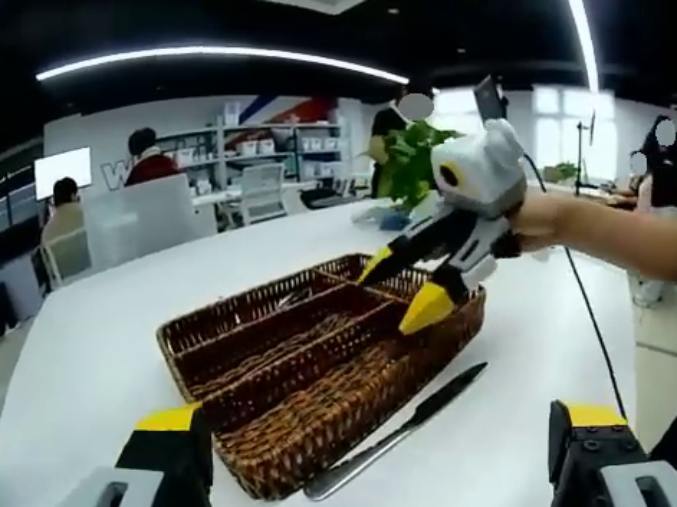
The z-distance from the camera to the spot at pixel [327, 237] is 867 mm.
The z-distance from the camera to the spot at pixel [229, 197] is 2748 mm.
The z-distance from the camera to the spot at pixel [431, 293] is 244 mm.
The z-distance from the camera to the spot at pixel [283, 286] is 443 mm.
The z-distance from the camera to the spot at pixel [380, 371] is 296 mm.
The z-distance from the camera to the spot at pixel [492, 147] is 217 mm.
